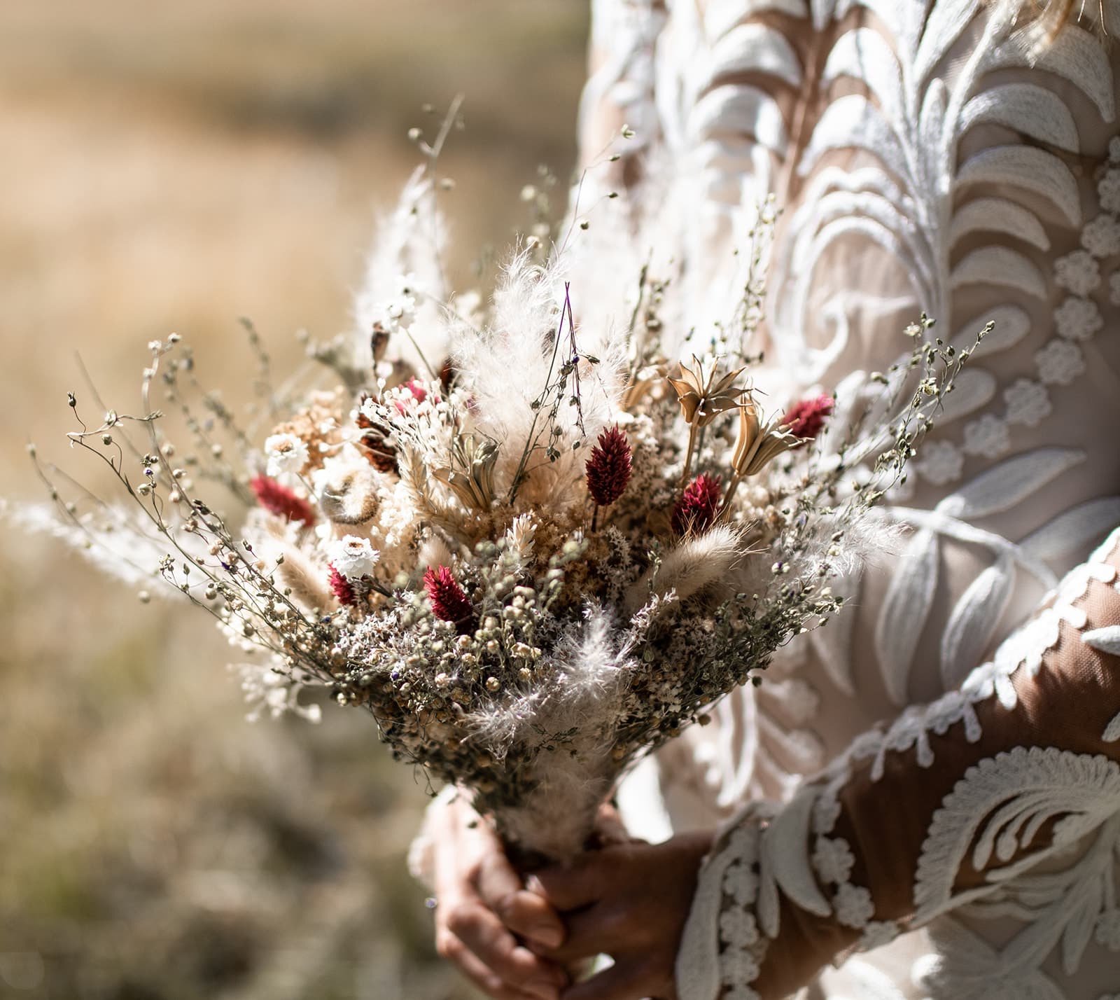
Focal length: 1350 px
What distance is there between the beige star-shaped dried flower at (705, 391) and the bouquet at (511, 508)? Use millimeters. 85 millimeters
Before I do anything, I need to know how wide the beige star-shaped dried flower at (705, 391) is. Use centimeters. 2.5 centimeters
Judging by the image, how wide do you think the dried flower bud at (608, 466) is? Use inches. 0.6 inches
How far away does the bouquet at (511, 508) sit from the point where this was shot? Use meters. 0.514 meters
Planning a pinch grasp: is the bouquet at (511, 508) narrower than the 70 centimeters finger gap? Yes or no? Yes
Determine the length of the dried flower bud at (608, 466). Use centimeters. 3.0 centimeters
